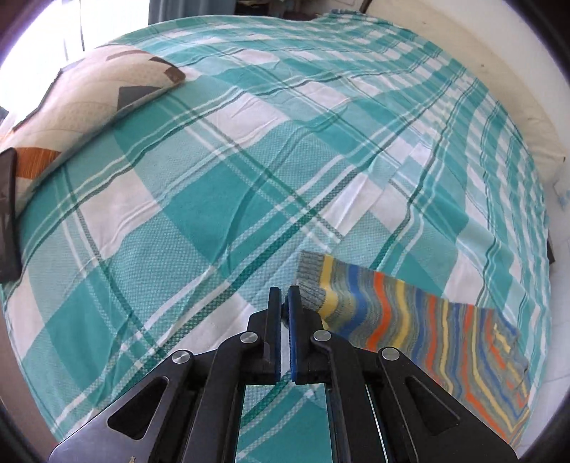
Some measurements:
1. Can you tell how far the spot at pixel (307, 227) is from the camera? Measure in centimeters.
18.6 cm
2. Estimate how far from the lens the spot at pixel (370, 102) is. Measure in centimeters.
33.9 cm
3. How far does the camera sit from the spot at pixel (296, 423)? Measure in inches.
4.7 in
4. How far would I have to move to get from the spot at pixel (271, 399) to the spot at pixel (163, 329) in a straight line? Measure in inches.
3.7 in
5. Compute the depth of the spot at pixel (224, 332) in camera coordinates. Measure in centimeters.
14.2 cm
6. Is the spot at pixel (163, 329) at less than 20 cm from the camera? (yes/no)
yes
